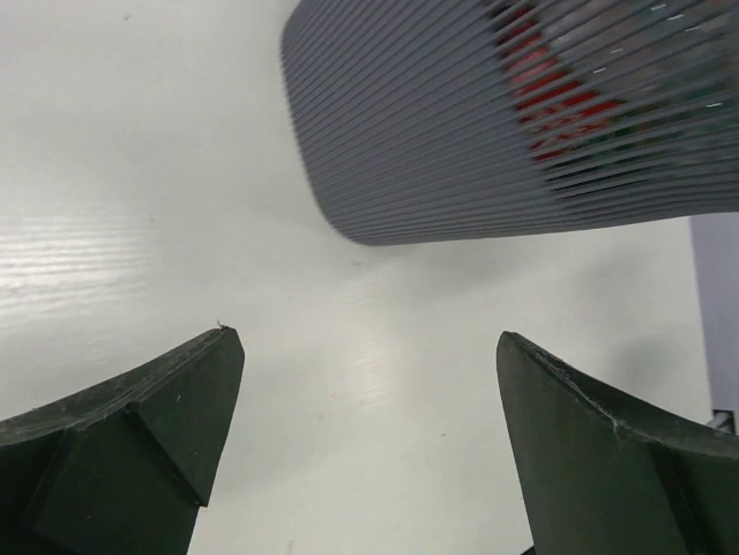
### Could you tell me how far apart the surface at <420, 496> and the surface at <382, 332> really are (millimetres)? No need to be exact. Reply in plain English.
Taking depth into account, the surface at <420, 496> and the surface at <382, 332> are 143 mm apart.

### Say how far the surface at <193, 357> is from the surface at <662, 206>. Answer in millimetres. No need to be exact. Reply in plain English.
The straight-line distance between the surface at <193, 357> and the surface at <662, 206> is 188 mm.

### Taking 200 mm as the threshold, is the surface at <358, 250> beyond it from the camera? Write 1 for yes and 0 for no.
1

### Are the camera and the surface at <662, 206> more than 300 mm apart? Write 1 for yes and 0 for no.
0

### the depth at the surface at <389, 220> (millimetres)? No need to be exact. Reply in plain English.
From the look of it, the surface at <389, 220> is 327 mm from the camera.

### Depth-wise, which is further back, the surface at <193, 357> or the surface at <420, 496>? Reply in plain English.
Between the surface at <193, 357> and the surface at <420, 496>, the object deeper in the scene is the surface at <420, 496>.

